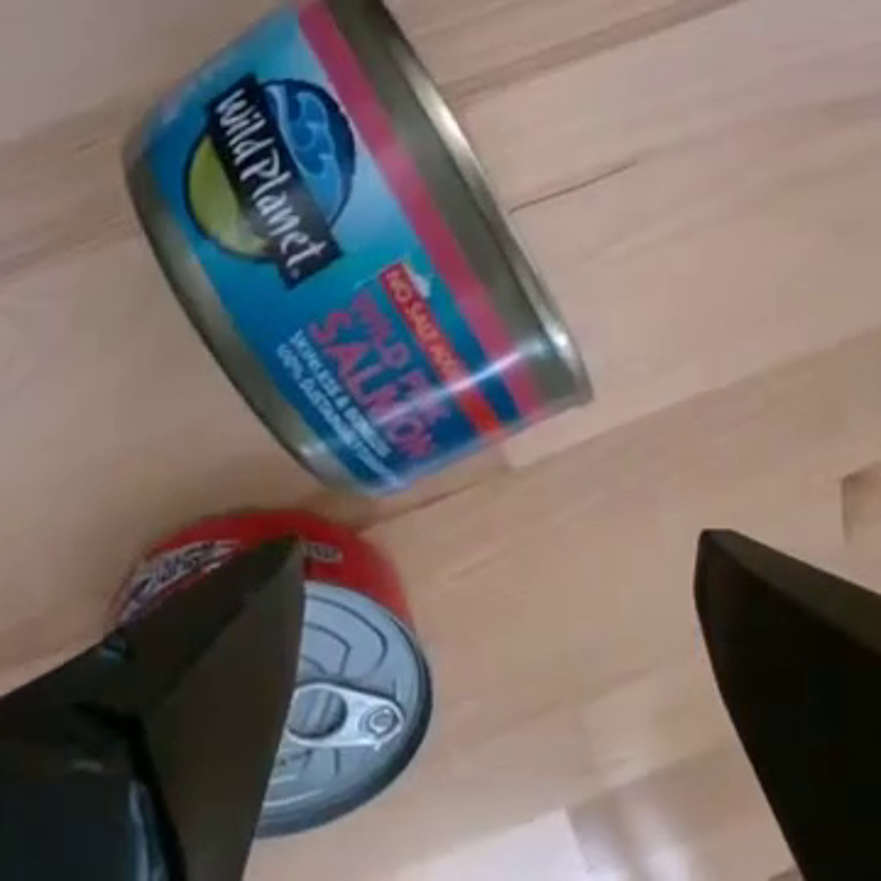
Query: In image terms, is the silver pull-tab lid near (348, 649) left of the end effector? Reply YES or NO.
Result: YES
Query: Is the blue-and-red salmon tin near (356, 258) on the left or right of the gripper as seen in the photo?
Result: Left
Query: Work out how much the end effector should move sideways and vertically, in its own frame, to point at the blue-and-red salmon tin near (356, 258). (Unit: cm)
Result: Left: 1.8 centimeters and up: 4.1 centimeters
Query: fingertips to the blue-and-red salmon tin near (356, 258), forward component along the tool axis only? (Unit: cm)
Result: 1.3 centimeters
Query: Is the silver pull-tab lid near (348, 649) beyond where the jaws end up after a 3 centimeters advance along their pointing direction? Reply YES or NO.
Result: YES
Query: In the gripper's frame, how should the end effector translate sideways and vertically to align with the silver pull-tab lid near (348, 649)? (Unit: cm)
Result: Left: 2.6 centimeters and down: 6.2 centimeters
